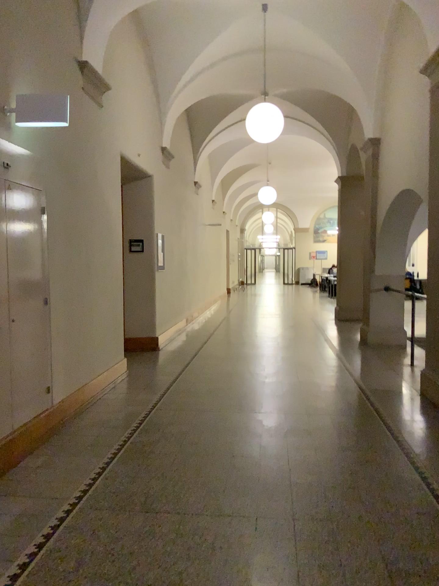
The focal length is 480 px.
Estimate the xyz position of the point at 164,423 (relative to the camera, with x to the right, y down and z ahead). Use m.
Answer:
(-0.45, 1.15, 4.06)

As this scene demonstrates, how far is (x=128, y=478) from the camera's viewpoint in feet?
10.0

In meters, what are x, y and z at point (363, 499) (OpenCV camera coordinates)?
(0.84, 1.22, 2.80)

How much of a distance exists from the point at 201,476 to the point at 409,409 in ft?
7.26

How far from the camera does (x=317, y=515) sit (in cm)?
263

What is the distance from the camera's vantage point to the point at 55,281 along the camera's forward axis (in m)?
4.00

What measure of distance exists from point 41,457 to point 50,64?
309 centimetres

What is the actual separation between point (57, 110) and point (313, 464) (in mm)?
2971

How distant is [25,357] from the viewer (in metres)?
3.48

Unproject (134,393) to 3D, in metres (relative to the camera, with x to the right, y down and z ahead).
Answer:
(-0.85, 1.09, 4.93)

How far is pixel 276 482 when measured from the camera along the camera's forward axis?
9.82 ft

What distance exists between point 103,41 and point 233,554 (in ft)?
15.4

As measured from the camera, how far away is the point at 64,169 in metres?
4.27

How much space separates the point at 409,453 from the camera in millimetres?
3430

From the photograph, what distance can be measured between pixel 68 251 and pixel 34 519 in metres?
2.39

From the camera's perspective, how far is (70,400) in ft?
14.1

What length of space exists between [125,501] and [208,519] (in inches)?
20.3

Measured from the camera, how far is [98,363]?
4.97 metres
